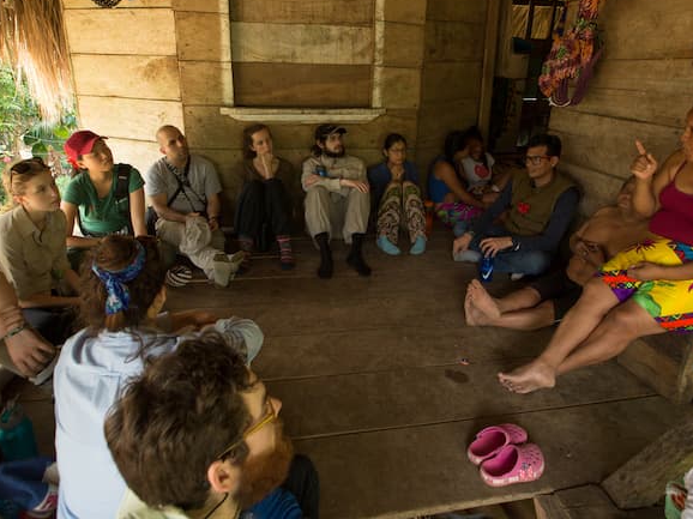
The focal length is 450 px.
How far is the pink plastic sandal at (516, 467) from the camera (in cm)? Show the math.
Endpoints: (479, 471), (544, 458)
Real span: about 25.0 cm
Span in the image = sqrt((544 - 479)^2 + (471 - 458)^2) = 66 px
Distance from the camera = focal length * real span / span in the image = 450 * 25.0 / 66 = 170.5 cm
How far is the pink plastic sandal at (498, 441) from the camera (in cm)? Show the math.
Endpoints: (467, 456), (524, 429)
Real span: about 25.3 cm
Span in the image = sqrt((524 - 467)^2 + (456 - 429)^2) = 63 px
Distance from the camera = focal length * real span / span in the image = 450 * 25.3 / 63 = 180.7 cm
